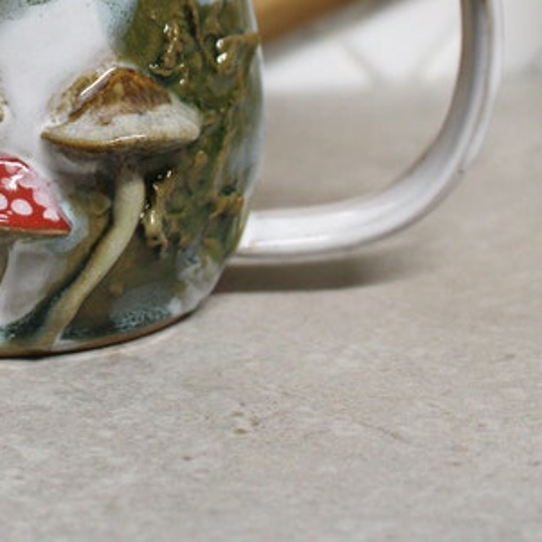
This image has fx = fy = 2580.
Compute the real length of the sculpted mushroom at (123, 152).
4.8cm
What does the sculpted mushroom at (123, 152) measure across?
2.4cm
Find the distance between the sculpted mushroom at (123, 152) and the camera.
42.1cm
